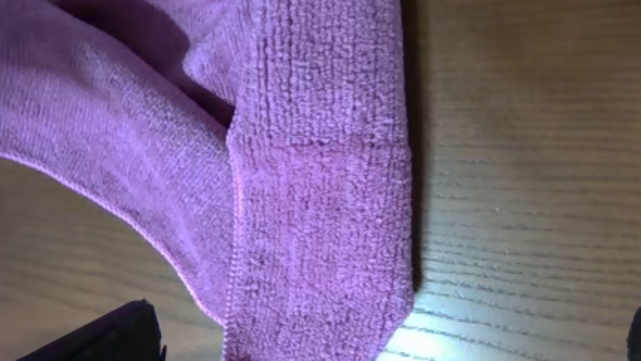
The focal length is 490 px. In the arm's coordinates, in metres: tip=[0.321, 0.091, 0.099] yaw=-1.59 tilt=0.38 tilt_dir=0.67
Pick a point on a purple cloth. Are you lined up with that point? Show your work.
Purple cloth: at (178, 63)
Spot straight below the gripper: (454, 212)
Gap right in the picture ≈ -0.123 m
Gap up in the picture ≈ 0.062 m
Picture right, in the arm's axes = (cos(yaw), sin(yaw)) = (cos(-1.59), sin(-1.59)) = (-0.019, -1.000)
Picture up, in the arm's axes = (-sin(yaw), cos(yaw)) = (1.000, -0.019)
Move = gap right × picture right + gap up × picture up = -0.123 × (-0.019, -1.000) + 0.062 × (1.000, -0.019) = (0.064, 0.122) m
New position = tip + move = (0.321, 0.091) + (0.064, 0.122) = (0.385, 0.213) m
Length of the move = √(0.064² + 0.122²) = 0.138 m
Lined up (within 0.02 m)? 0.138 ≥ 0.02, so no
